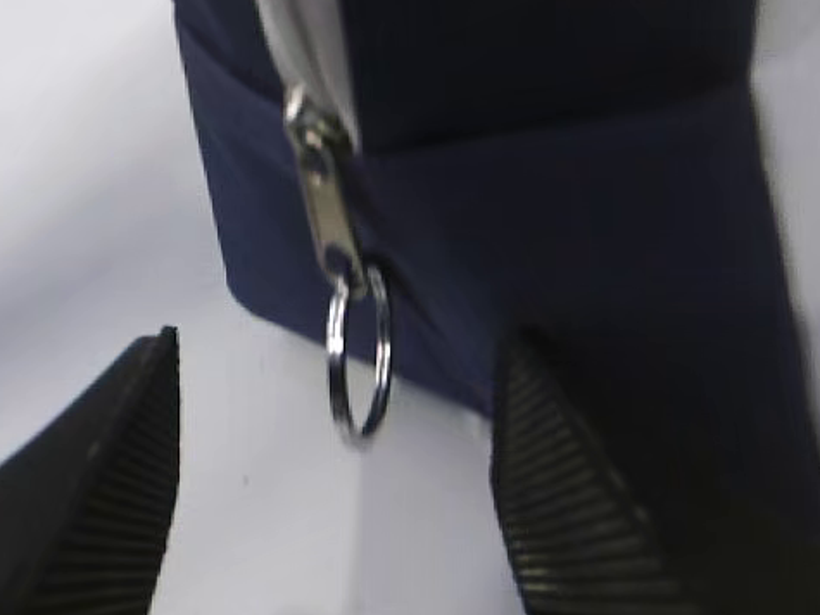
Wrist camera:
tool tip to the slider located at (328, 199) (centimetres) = 3
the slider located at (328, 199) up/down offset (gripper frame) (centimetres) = 2 up
